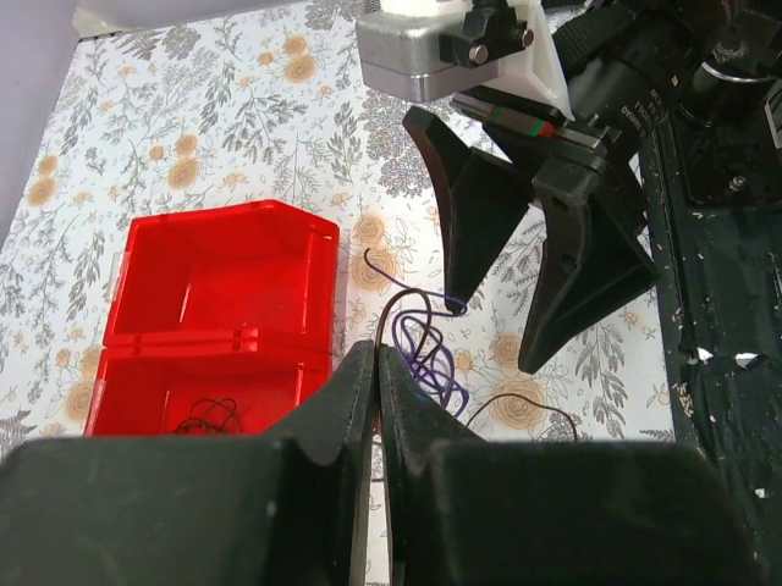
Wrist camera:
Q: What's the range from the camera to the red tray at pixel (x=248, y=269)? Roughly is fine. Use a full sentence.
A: The range from the camera to the red tray at pixel (x=248, y=269) is 19 inches.
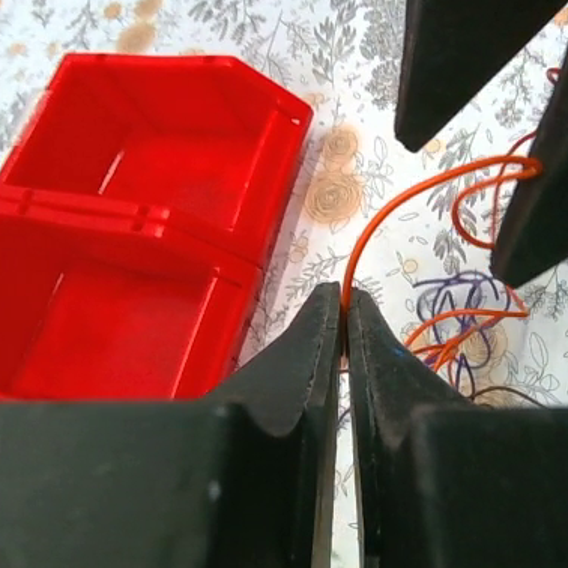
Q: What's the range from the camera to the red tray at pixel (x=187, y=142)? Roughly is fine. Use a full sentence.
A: The range from the camera to the red tray at pixel (x=187, y=142) is 18 inches.
